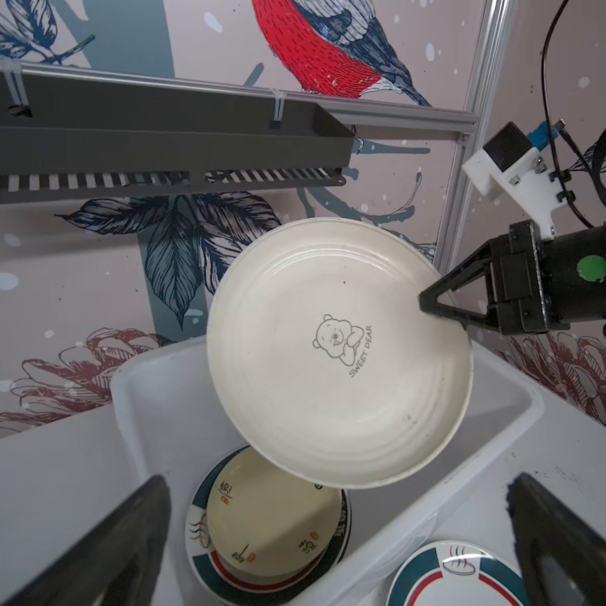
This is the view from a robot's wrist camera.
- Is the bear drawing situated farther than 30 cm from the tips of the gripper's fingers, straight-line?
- No
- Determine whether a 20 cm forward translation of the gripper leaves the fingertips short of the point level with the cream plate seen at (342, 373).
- No
